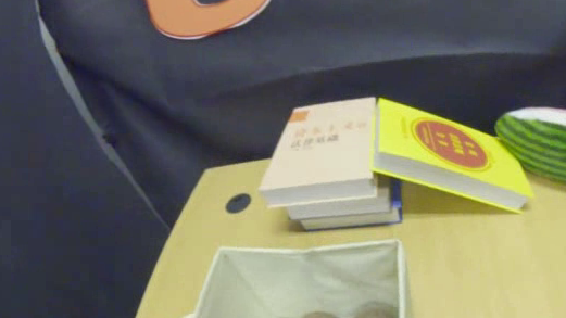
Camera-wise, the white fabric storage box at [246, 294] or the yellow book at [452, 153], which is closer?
white fabric storage box
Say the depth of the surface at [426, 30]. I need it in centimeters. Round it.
66
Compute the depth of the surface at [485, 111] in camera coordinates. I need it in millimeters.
720
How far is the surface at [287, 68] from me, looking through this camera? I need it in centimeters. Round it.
76
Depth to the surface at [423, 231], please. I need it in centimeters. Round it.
50
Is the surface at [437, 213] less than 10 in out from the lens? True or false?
False
